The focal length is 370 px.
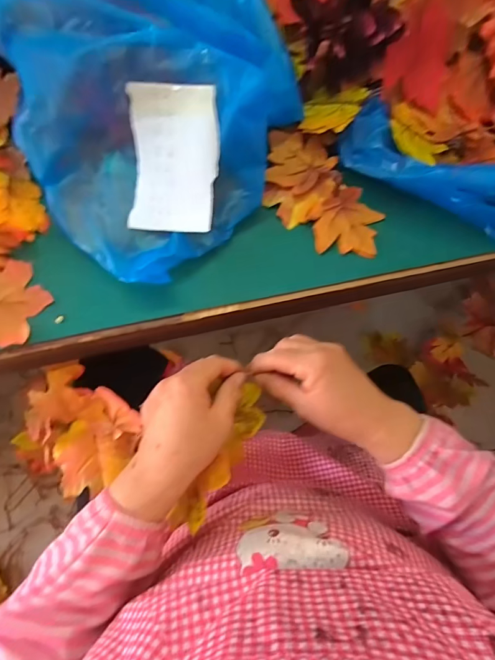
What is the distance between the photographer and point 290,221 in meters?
0.437

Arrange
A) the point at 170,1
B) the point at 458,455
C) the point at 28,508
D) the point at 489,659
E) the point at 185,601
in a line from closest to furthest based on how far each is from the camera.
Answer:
the point at 489,659 → the point at 185,601 → the point at 458,455 → the point at 170,1 → the point at 28,508

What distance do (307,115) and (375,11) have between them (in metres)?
0.113

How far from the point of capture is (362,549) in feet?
0.883

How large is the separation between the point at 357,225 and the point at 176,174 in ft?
0.697

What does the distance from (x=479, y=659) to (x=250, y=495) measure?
0.234m

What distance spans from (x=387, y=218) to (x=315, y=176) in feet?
0.367

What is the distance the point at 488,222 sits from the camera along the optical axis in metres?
0.434

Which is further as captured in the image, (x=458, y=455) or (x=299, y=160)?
(x=299, y=160)

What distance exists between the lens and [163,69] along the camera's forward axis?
1.146 ft

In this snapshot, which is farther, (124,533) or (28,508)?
(28,508)

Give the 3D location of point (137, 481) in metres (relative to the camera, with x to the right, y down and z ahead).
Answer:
(-0.083, 0.114, 0.279)

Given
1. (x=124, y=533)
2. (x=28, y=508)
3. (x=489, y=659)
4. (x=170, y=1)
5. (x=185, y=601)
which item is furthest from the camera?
(x=28, y=508)

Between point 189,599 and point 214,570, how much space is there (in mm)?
38

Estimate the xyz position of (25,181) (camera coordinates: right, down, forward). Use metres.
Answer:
(-0.252, -0.169, 0.419)

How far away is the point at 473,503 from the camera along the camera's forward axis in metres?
0.287

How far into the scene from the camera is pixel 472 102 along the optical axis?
0.471 meters

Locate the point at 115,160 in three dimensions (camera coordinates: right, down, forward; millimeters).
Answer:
(-140, -180, 392)

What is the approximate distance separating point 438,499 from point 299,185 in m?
0.342

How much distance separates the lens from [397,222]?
467 mm

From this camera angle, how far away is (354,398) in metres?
0.304

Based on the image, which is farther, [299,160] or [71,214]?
[299,160]

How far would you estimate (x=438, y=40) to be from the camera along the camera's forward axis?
42.9cm
